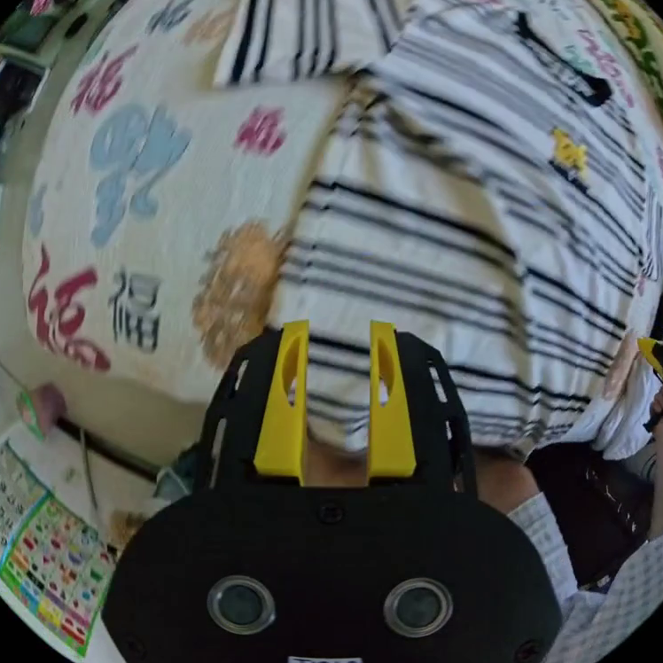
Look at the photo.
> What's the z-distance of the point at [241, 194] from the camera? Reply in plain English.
The estimated depth of the point at [241, 194] from the camera is 7.5 inches.
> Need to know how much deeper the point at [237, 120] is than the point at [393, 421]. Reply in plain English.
Seen from the camera, the point at [237, 120] lies further off than the point at [393, 421] by about 3.6 inches.
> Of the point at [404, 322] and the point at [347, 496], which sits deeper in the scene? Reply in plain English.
Of the point at [404, 322] and the point at [347, 496], the one sitting further away is the point at [404, 322].
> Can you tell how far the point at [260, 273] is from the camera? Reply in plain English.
The distance between the lens and the point at [260, 273] is 8.6 inches.
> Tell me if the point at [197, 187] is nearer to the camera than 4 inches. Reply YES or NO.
NO
